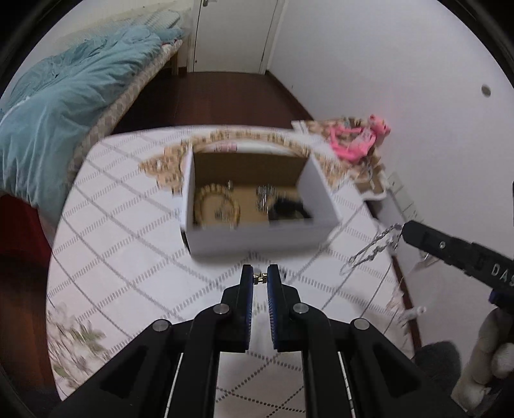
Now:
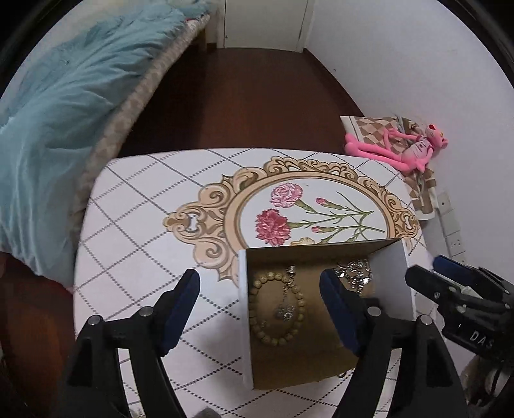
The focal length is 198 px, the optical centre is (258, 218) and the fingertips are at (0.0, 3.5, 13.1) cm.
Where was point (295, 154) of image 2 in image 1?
[233, 128]
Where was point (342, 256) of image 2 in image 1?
[272, 182]
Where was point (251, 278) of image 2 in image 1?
[197, 191]
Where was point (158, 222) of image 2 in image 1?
[133, 167]
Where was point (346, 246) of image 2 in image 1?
[269, 157]
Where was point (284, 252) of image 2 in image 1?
[224, 166]
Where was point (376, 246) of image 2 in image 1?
[297, 170]
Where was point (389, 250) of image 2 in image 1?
[305, 170]
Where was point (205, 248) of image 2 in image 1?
[165, 178]
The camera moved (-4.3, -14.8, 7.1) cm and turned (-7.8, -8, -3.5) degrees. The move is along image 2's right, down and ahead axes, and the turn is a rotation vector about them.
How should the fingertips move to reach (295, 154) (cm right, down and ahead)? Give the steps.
In image 1: (233, 128)
Lens distortion: too large to triangulate
Depth ~ 29.5 cm
Right of the camera ~ 5.7 cm
Down from the camera ~ -10.0 cm
From the fingertips = (right, down, depth) - fingertips = (5.7, -10.0, 29.5) - (0.0, 3.5, 13.1) = (5.7, -13.5, 16.4) cm
Between the fingers? no
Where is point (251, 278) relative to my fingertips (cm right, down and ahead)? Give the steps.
In image 1: (197, 191)
Lens distortion: small
Without the rotation = (197, 191) rotated by (7.8, 8, 3.5) degrees = (227, 161)
Parallax in y = 161 - 278 = -117 px
Pixels from centre = 161 - 218 = -57 px
Depth = (focal length * move down - pixels from centre * move ahead) / parallax = (198 * (-14.8) - (-57) * 7.1) / (-117) = (-2930.4 - (-404.7)) / (-117) = -2525.7 / (-117) = 21.6 cm
Right of the camera ~ -0.8 cm
Down from the camera ~ 6.7 cm
From the fingertips = (right, down, depth) - fingertips = (-0.8, 6.7, 21.6) - (0.0, 3.5, 13.1) = (-0.8, 3.2, 8.5) cm
Between the fingers? no
